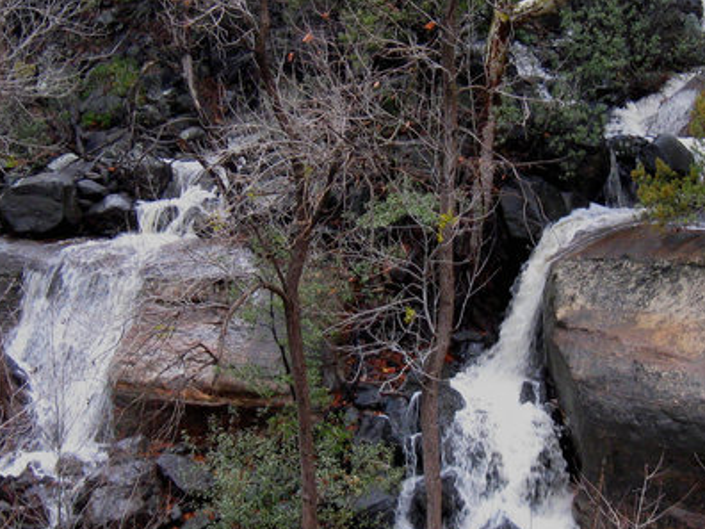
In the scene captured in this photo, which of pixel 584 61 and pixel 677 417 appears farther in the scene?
pixel 584 61

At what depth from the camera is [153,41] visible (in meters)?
21.3

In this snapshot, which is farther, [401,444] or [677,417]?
[401,444]

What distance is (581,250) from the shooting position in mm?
12833

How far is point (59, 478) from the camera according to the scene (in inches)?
448

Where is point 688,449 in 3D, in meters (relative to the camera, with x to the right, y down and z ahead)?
(3.30, 1.82, 10.80)

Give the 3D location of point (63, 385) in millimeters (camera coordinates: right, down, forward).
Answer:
(-3300, 1382, 12674)

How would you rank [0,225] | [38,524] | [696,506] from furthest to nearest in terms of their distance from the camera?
[0,225] → [38,524] → [696,506]

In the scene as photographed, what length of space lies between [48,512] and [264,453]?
2751mm

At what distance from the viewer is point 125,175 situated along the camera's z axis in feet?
61.3

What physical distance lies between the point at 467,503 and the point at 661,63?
757 centimetres

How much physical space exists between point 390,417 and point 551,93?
4.98 metres

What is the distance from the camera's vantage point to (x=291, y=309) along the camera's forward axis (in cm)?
955

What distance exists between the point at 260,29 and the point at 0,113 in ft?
25.7

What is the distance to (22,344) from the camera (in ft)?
53.1

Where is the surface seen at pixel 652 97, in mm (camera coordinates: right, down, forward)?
(4400, -2454, 16095)

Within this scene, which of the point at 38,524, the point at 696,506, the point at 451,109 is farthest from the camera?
the point at 38,524

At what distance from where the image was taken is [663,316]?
11472 mm

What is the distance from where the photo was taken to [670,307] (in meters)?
11.5

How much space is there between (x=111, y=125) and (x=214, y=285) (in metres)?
7.37

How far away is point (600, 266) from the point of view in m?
12.3

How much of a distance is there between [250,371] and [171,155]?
7.91m

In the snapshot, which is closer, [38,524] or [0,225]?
[38,524]
